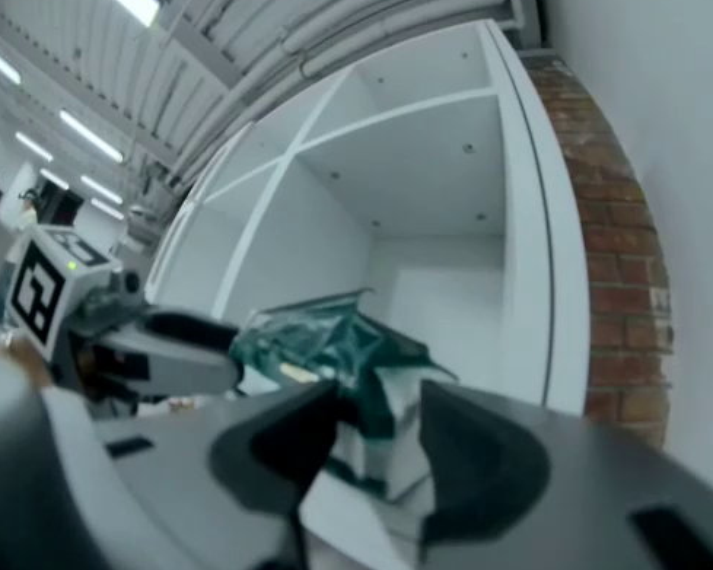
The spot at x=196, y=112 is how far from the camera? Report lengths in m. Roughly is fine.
About 1.62 metres from the camera.
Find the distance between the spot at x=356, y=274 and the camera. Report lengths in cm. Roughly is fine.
41 centimetres or so.
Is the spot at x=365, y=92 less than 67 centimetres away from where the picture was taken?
yep
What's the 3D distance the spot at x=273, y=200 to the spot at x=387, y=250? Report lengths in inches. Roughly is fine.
About 9 inches.
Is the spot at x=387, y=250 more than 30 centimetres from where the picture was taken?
yep
